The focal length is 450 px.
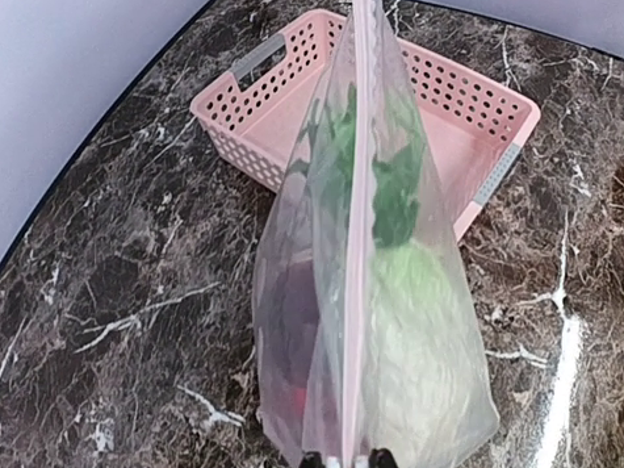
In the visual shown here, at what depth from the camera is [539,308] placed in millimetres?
376

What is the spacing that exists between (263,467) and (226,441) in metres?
0.039

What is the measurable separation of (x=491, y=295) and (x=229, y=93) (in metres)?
0.335

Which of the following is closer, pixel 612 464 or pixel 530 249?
pixel 612 464

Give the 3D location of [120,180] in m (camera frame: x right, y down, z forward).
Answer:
(-0.231, -0.063, 0.507)

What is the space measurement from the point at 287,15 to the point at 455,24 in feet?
0.832

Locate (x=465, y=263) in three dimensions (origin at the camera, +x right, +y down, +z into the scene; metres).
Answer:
(0.144, 0.028, 0.406)

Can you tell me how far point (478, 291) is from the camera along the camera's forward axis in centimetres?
39.2

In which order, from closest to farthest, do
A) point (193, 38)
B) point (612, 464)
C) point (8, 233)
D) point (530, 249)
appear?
point (612, 464)
point (530, 249)
point (8, 233)
point (193, 38)

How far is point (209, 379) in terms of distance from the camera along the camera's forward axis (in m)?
0.382

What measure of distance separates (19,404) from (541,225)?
575 millimetres

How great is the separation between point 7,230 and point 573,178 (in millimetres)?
690

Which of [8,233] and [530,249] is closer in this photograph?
[530,249]

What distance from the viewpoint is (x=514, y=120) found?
41.8cm

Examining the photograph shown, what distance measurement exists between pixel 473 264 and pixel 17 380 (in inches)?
19.14

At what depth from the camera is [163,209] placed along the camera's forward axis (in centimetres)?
47.8

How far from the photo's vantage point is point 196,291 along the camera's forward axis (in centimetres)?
42.6

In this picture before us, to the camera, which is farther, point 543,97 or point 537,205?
point 543,97

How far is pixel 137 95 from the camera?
1.907 feet

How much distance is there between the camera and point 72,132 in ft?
1.818

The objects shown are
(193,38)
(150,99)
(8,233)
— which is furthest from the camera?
(193,38)

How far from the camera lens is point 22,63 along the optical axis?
0.441 meters

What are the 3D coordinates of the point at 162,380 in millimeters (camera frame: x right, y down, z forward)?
(-139, 134, 386)
